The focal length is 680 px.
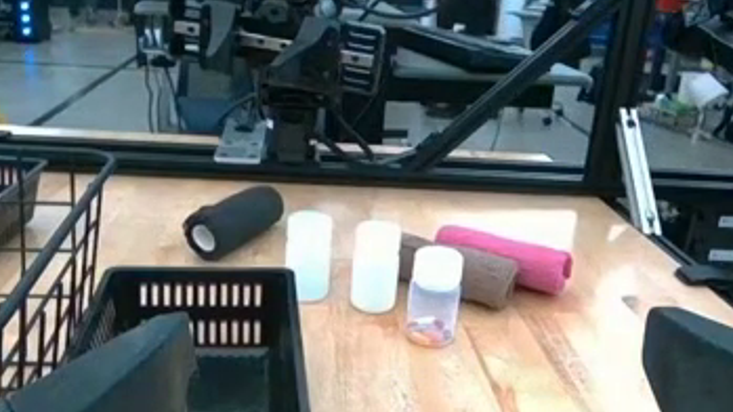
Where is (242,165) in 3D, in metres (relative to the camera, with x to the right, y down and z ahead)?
(-0.136, -0.045, 0.748)

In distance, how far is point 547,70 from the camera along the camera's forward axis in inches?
29.89

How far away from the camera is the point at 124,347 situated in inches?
3.47

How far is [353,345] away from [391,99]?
756 mm

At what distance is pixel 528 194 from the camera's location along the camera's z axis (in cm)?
77.9

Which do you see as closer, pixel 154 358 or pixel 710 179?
pixel 154 358

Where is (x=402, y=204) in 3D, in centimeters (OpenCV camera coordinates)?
(3.7, -0.1, 71.5)

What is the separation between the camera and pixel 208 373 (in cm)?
40.5

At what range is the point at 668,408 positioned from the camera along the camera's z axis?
3.94 inches

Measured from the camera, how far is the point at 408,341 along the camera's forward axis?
0.462 meters

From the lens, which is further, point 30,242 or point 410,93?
point 410,93

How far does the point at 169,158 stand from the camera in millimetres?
750

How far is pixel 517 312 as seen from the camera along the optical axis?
0.513 meters

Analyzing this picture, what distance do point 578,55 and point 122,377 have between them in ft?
2.616

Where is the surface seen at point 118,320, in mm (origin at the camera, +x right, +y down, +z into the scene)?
(-149, 69, 406)

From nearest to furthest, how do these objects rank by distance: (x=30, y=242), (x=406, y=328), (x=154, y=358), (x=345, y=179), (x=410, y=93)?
1. (x=154, y=358)
2. (x=406, y=328)
3. (x=30, y=242)
4. (x=345, y=179)
5. (x=410, y=93)

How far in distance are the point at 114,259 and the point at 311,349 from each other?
0.661ft

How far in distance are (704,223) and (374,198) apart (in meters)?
0.405

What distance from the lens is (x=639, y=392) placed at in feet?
1.400

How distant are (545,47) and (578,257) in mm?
263

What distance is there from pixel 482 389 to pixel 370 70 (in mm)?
282

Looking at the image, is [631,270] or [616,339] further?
[631,270]

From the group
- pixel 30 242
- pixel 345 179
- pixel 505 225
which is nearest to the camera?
pixel 30 242
